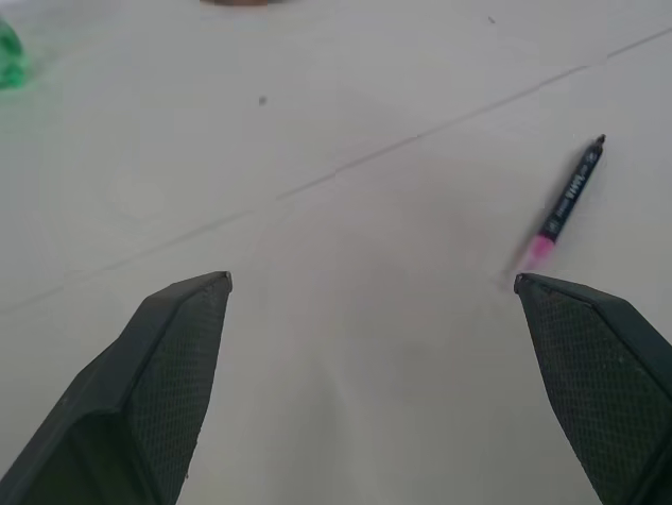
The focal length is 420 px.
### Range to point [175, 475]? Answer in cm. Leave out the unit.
6.8

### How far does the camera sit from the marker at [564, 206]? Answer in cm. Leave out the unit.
21.6

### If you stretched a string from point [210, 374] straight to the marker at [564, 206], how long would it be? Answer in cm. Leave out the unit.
20.1

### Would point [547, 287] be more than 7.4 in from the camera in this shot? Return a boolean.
false

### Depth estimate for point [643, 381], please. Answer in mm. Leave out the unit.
60

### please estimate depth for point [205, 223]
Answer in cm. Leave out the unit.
24.6

